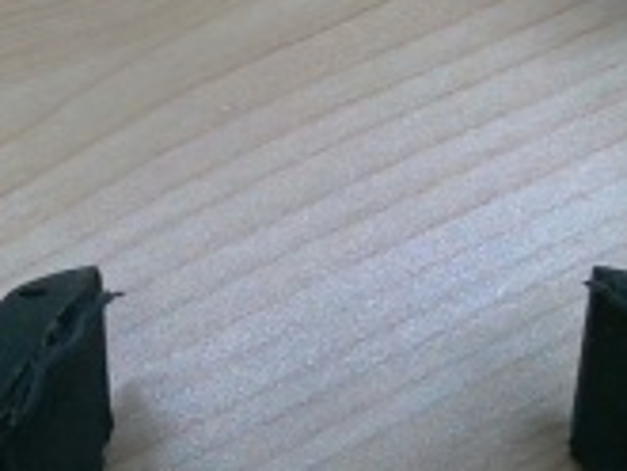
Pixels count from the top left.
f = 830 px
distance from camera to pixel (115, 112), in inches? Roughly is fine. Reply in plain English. Roughly 5 inches.
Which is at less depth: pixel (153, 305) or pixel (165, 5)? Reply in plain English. Pixel (153, 305).
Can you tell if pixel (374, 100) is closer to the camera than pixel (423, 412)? Nope
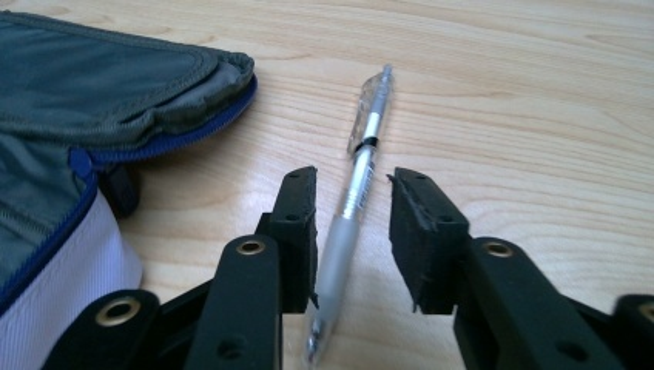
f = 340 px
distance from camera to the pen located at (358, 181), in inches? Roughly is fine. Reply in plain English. Roughly 6 inches.
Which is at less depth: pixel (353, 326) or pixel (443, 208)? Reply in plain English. Pixel (443, 208).
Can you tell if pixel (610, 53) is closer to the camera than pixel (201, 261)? Nope
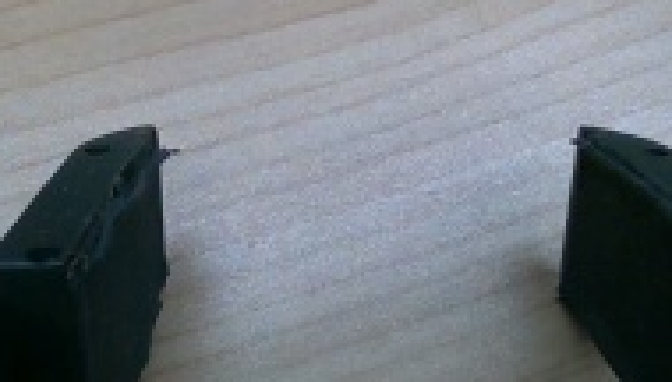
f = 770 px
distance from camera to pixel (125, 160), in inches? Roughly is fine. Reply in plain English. Roughly 3 inches.
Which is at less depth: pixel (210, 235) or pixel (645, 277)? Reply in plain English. Pixel (645, 277).
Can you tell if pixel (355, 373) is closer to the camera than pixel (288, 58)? Yep
